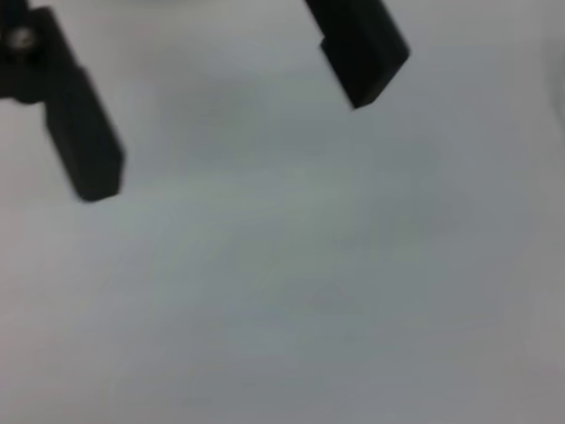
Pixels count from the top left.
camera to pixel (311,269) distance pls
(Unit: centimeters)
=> 24.6 centimeters
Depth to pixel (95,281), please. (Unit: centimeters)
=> 24.8 centimeters
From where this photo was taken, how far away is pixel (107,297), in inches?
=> 9.7 inches
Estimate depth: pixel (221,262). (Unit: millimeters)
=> 249 millimeters
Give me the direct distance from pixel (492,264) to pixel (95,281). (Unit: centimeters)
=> 14.3 centimeters
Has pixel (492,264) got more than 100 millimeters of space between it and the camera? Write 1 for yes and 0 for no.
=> 1
